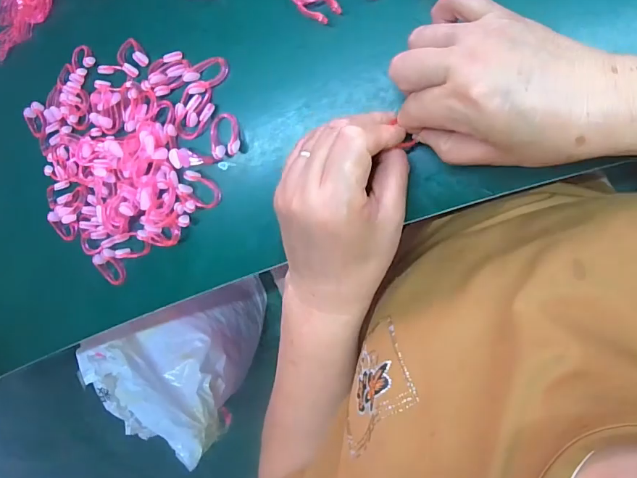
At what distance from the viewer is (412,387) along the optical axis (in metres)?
0.229

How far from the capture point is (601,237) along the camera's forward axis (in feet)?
0.680

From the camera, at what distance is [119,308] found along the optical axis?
0.387m

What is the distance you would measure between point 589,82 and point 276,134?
8.57 inches

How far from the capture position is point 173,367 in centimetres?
80.7

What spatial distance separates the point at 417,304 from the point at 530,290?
75 mm

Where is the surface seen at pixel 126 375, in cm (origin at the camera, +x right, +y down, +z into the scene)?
(-36.1, 23.3, 73.9)

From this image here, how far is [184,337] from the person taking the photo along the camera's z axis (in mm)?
840

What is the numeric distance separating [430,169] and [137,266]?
0.853 ft

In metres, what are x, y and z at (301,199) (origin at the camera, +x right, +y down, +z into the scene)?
(-0.010, -0.023, 0.257)

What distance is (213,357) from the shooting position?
862 millimetres

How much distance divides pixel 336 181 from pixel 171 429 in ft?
2.208

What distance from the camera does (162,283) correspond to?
375 millimetres

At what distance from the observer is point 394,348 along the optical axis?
25.7cm

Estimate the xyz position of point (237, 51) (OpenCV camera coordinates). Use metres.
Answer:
(-0.069, -0.149, 0.329)

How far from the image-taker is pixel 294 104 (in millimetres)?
321
